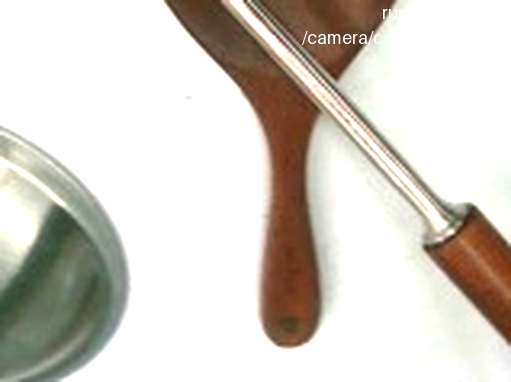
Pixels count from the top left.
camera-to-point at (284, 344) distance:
0.28 m
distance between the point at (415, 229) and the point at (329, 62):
0.09 m
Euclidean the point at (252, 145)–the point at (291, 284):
0.05 m
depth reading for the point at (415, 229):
0.26 m
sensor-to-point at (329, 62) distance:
0.20 m
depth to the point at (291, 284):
0.25 m
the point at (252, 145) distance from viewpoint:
0.23 m
